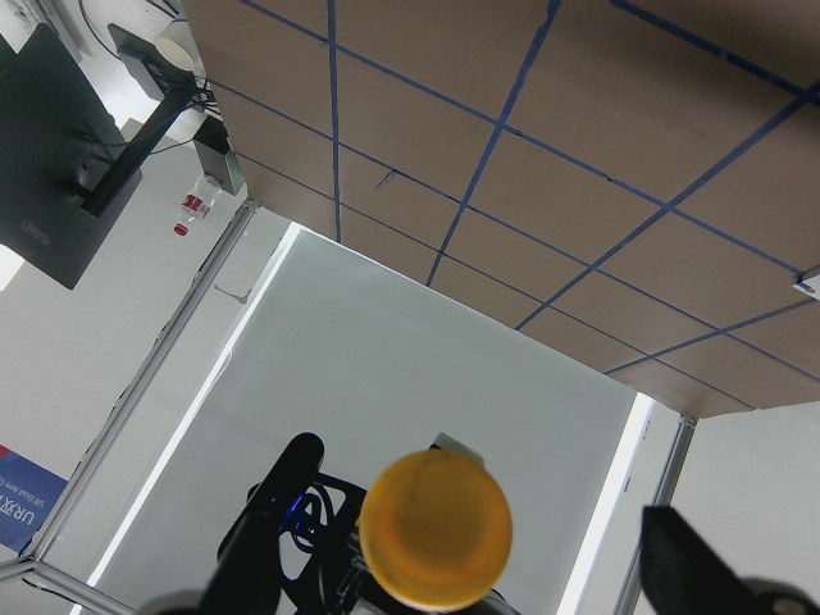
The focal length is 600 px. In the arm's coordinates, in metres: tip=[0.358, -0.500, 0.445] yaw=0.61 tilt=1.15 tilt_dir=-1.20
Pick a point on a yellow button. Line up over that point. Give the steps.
Yellow button: at (437, 519)
Going straight down, the gripper lands: above the picture
Gap right in the picture ≈ -0.005 m
Gap up in the picture ≈ -0.043 m
Picture right, in the arm's axes = (cos(yaw), sin(yaw)) = (cos(0.61), sin(0.61)) = (0.820, 0.573)
Picture up, in the arm's axes = (-sin(yaw), cos(yaw)) = (-0.573, 0.820)
Move = gap right × picture right + gap up × picture up = -0.005 × (0.820, 0.573) + (-0.043) × (-0.573, 0.820) = (0.021, -0.038) m
New position = tip + move = (0.358, -0.500) + (0.021, -0.038) = (0.379, -0.538) m
Length of the move = √(0.021² + (-0.038)²) = 0.043 m
Lined up before moving (within 0.02 m)? 0.043 ≥ 0.02, so no
